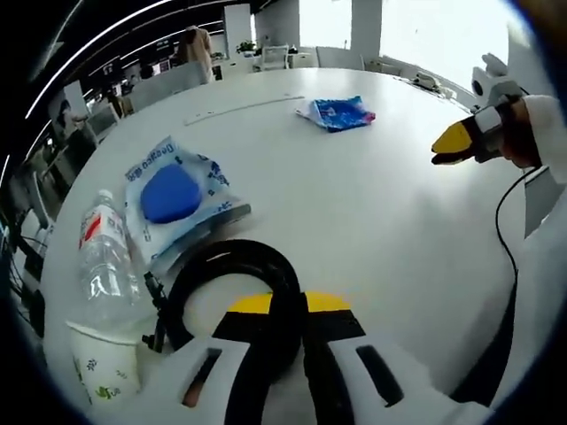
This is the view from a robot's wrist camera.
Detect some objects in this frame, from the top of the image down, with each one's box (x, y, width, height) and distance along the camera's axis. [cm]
1. white office chair: [260, 45, 29, 26], 232.3 cm
2. white office chair: [299, 46, 21, 21], 279.9 cm
3. white office chair: [316, 47, 49, 24], 102.5 cm
4. white office chair: [290, 53, 27, 16], 243.7 cm
5. white office chair: [220, 59, 32, 21], 217.1 cm
6. blue plastic snack bag: [296, 96, 80, 37], 30.0 cm

